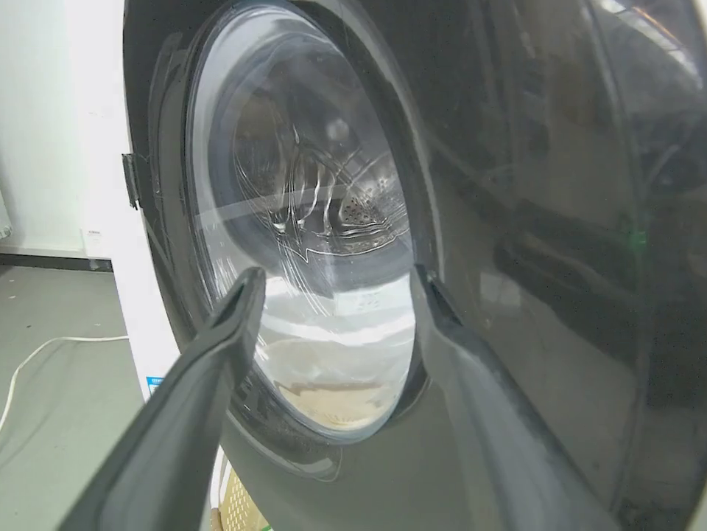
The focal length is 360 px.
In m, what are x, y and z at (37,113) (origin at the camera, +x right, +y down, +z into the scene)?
(-0.822, -0.395, 0.869)

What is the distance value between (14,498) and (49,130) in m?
0.857

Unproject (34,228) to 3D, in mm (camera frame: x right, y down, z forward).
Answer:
(-960, -109, 1021)

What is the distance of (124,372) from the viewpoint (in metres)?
0.756

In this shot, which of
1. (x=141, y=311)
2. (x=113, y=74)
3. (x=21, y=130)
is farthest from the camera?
(x=21, y=130)

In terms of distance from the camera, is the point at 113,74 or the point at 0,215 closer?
the point at 113,74

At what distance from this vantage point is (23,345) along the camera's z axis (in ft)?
2.621

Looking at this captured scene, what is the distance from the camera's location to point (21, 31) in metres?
0.778

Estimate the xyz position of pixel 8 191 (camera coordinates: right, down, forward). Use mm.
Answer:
(-990, -212, 962)

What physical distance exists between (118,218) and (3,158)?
858 millimetres

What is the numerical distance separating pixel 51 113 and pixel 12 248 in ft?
1.549

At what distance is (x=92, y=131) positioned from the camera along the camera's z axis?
0.388 meters

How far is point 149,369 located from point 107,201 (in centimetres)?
27.6

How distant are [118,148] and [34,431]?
578mm

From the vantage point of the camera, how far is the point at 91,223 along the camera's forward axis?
1.009 m

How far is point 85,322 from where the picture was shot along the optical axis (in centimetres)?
88.7

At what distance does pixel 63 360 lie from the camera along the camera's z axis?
77.3cm

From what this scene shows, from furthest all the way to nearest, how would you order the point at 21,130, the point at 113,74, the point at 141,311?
the point at 21,130
the point at 141,311
the point at 113,74

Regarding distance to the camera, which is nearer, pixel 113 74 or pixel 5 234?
pixel 113 74

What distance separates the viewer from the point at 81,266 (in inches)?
42.95

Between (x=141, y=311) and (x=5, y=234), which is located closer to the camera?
(x=141, y=311)

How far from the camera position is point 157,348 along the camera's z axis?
21.14 inches

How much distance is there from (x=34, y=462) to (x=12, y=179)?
0.810 meters
